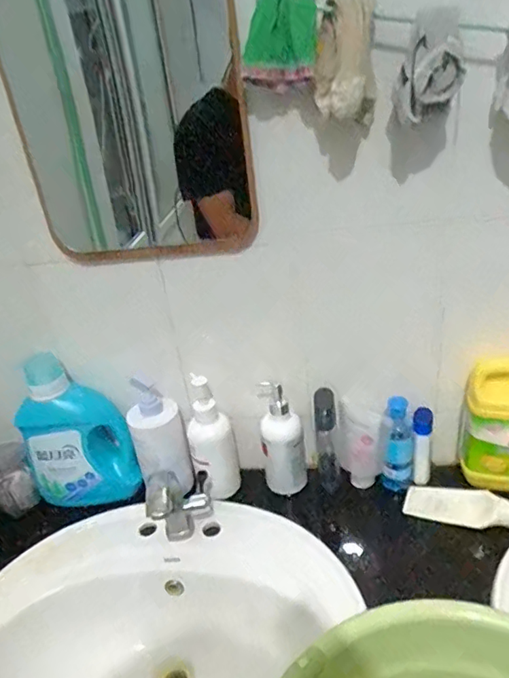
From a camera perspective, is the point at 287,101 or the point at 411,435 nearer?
the point at 287,101

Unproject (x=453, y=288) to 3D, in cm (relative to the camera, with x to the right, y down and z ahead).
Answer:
(27.8, -7.1, 73.0)

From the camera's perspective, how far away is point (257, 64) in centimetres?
57.0

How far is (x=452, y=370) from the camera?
0.78 metres

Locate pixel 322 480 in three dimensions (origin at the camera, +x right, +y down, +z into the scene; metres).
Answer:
(0.112, 0.234, 0.858)

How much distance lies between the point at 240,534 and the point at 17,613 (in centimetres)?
32.1

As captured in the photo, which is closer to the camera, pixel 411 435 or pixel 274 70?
pixel 274 70

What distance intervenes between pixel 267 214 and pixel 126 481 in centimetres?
50.1

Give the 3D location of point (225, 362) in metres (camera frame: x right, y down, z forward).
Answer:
(-0.049, 0.039, 0.879)

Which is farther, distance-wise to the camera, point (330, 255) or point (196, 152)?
point (196, 152)

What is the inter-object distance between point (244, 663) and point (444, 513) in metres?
0.36

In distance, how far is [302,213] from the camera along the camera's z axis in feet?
2.30

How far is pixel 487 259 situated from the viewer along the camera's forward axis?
69.8 centimetres

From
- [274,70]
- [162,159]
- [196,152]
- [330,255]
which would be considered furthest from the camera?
[162,159]

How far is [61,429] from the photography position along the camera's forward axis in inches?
32.34

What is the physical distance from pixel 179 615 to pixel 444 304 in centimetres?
59.4

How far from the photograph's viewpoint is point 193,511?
78.2cm

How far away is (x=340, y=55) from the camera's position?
1.829 feet

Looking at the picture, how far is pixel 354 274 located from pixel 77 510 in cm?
61.5

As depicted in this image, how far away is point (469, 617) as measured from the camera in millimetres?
495

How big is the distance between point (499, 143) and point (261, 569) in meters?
0.65

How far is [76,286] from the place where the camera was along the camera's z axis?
80.2 cm

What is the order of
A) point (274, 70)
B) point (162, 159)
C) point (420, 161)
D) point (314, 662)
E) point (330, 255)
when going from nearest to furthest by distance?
point (314, 662)
point (274, 70)
point (420, 161)
point (330, 255)
point (162, 159)
